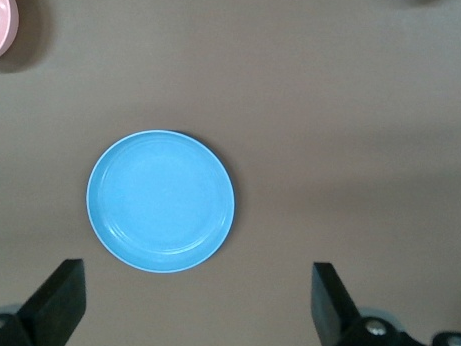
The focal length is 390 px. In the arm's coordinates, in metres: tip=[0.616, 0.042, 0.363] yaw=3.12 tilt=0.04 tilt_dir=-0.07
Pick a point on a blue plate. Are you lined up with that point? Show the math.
Blue plate: at (159, 189)
Spot straight below the gripper: (228, 143)
Gap right in the image ~ -0.096 m
Gap up in the image ~ -0.063 m
Image right, in the arm's axes = (cos(yaw), sin(yaw)) = (cos(3.12), sin(3.12)) = (-1.000, 0.022)
Image up, in the arm's axes = (-sin(yaw), cos(yaw)) = (-0.022, -1.000)
Move = gap right * image right + gap up * image up = -0.096 * (-1.000, 0.022) + (-0.063) * (-0.022, -1.000) = (0.097, 0.061) m
New position = tip + move = (0.616, 0.042) + (0.097, 0.061) = (0.713, 0.103) m
Length of the move = sqrt(0.097**2 + 0.061**2) = 0.115 m
Lined up (within 0.02 m)? 0.115 >= 0.02, so no
